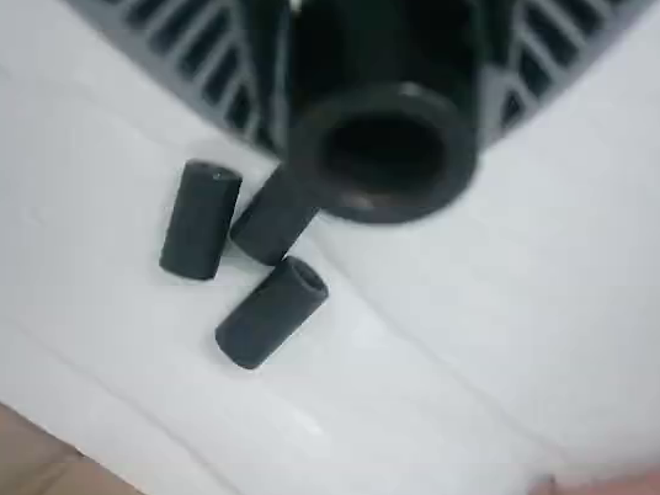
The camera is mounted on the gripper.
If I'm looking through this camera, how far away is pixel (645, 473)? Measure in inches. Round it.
about 11 inches
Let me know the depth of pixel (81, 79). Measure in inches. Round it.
about 13 inches
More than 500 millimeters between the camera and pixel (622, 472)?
no
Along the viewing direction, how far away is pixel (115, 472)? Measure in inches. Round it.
about 12 inches
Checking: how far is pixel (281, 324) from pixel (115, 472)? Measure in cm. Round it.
about 12 centimeters
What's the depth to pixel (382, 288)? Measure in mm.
about 309 millimeters
